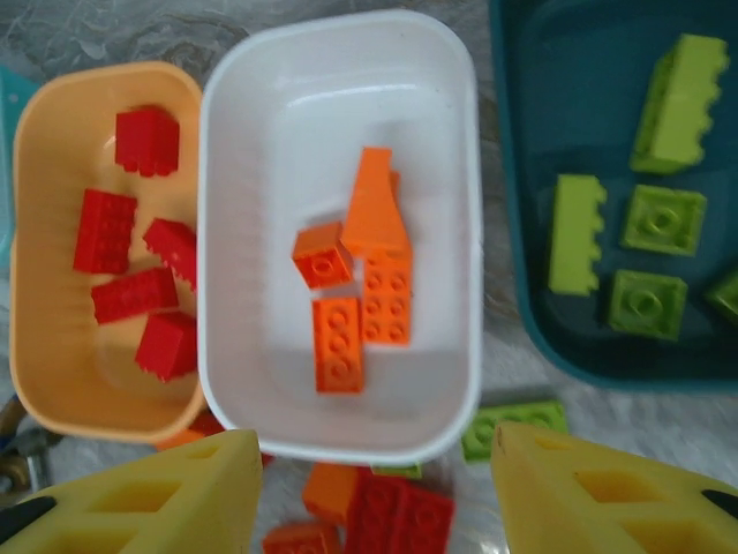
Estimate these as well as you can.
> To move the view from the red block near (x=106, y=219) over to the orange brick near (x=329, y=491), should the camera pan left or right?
Right.
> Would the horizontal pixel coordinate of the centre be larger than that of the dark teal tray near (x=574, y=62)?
No.
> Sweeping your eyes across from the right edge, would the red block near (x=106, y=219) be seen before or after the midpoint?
After.
